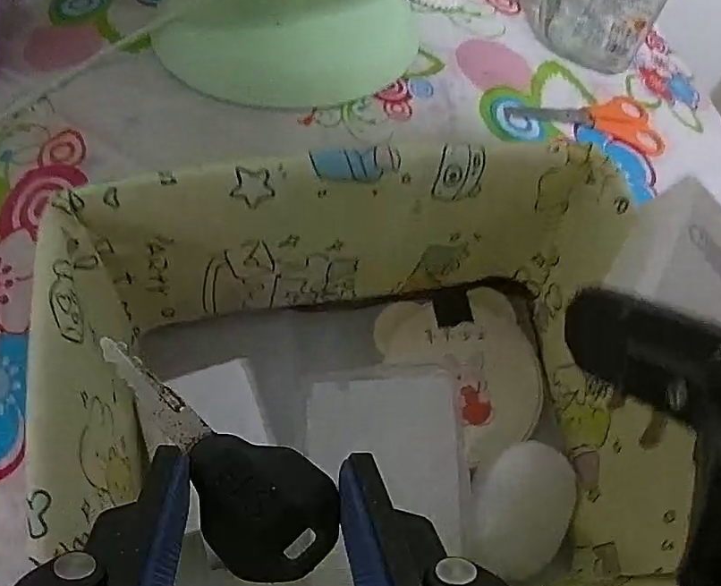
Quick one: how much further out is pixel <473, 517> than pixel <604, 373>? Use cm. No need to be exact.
Estimated 8 centimeters.
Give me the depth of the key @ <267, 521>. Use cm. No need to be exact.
It's roughly 11 centimeters from the lens.
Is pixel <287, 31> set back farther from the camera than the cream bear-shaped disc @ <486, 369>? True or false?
true
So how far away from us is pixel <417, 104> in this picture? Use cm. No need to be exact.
Close to 32 centimeters.
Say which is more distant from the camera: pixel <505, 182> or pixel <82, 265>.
Pixel <505, 182> sits farther back.
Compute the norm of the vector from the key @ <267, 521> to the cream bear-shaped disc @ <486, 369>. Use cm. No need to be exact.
I'd say 14 centimeters.
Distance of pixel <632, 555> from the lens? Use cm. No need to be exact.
16 centimeters, roughly.
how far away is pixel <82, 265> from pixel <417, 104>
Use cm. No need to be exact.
Roughly 23 centimeters in a straight line.
